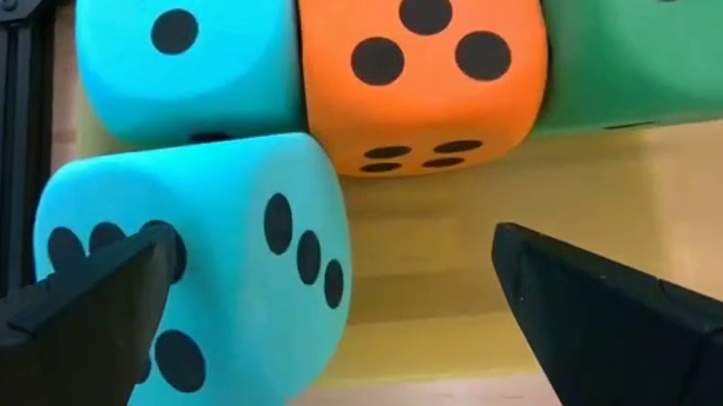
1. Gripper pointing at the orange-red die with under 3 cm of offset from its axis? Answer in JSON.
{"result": false}
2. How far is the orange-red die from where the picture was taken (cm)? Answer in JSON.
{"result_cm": 14.1}
